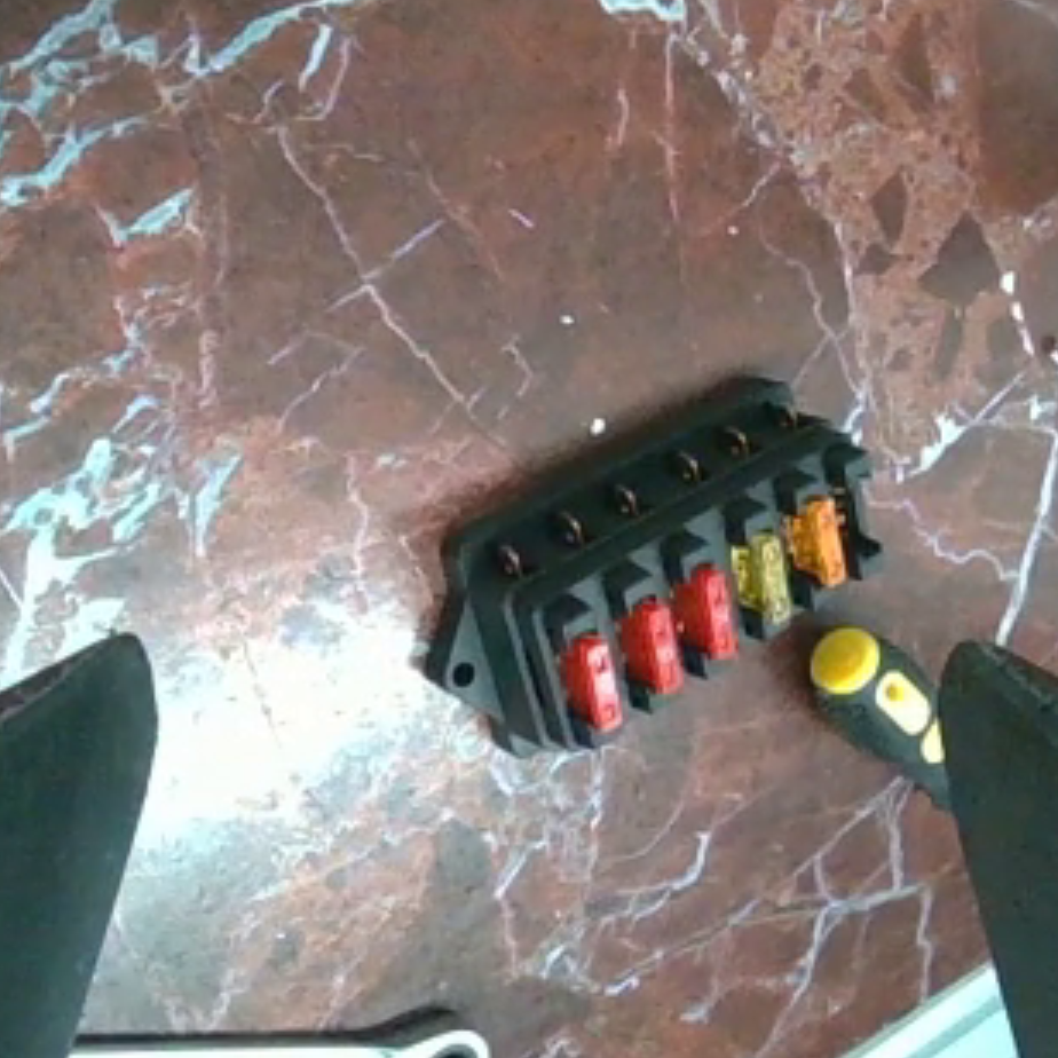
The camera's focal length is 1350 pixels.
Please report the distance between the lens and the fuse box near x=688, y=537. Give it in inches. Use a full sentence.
Looking through the camera, the fuse box near x=688, y=537 is about 10.6in away.

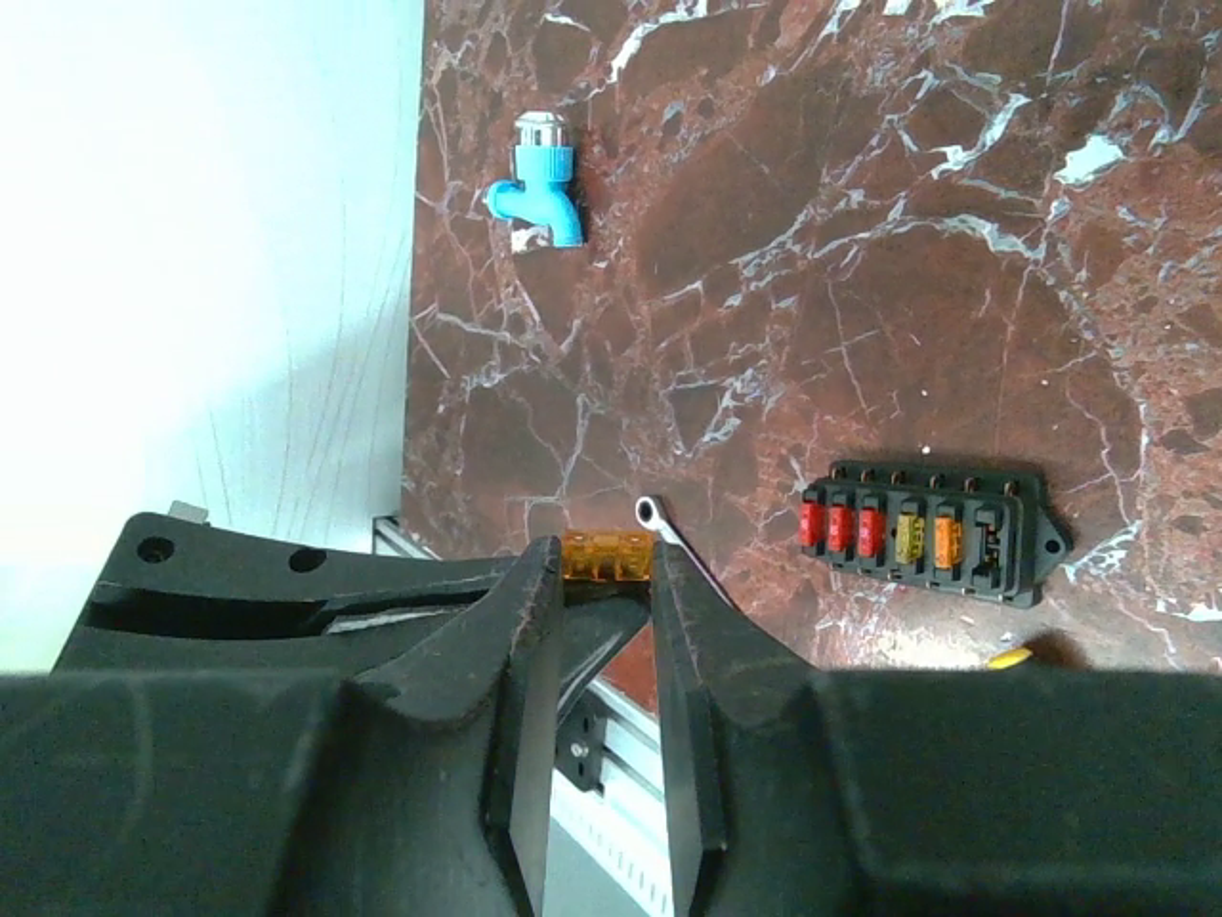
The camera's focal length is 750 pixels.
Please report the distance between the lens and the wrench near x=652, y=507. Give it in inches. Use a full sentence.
Looking through the camera, the wrench near x=652, y=507 is about 18.2in away.

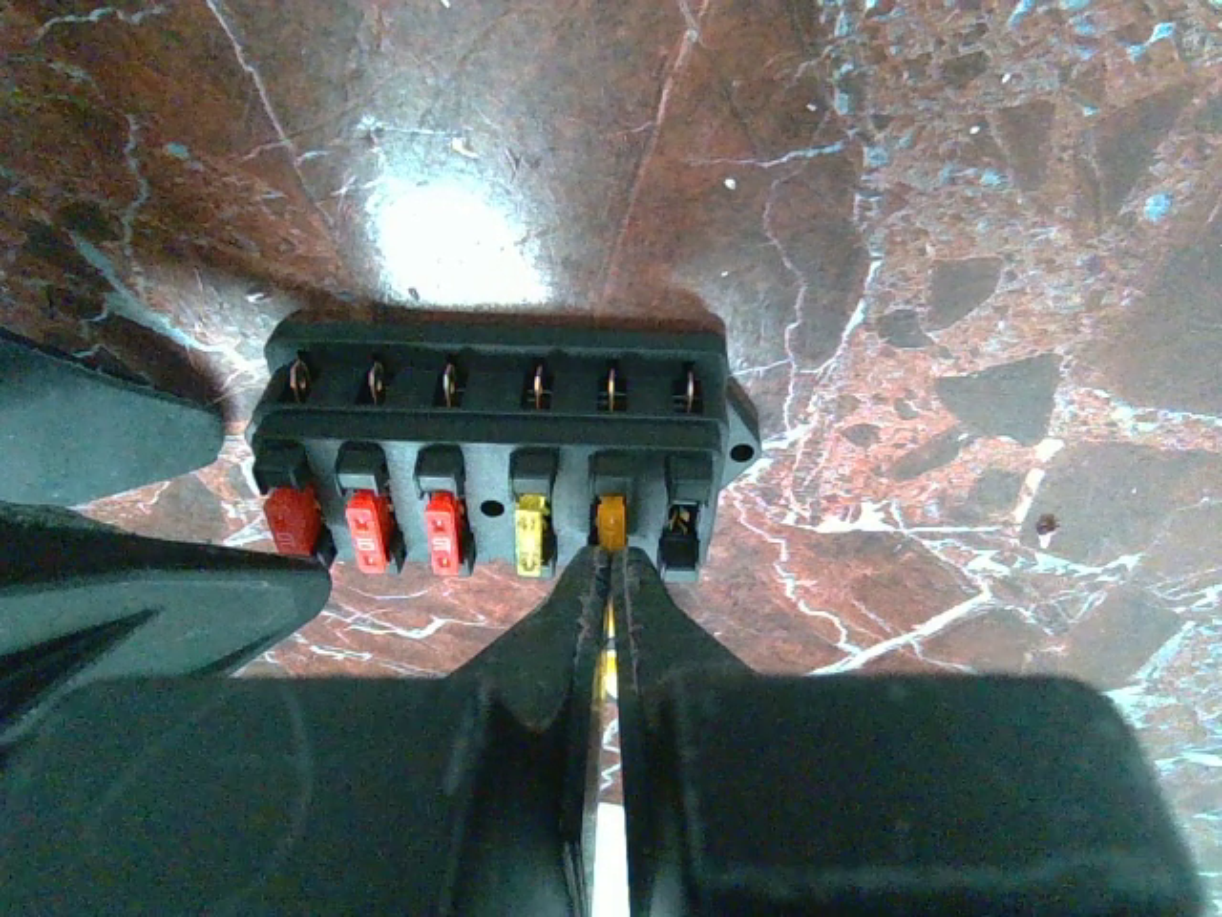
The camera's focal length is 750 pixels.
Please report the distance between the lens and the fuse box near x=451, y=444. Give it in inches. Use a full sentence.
Looking through the camera, the fuse box near x=451, y=444 is about 5.4in away.

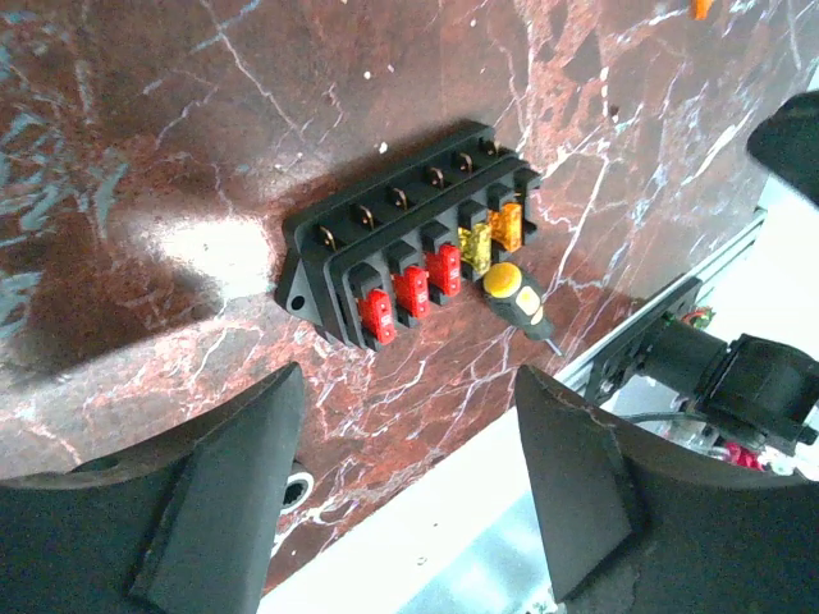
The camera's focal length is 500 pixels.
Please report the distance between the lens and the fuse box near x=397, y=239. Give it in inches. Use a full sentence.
Looking through the camera, the fuse box near x=397, y=239 is about 6.2in away.

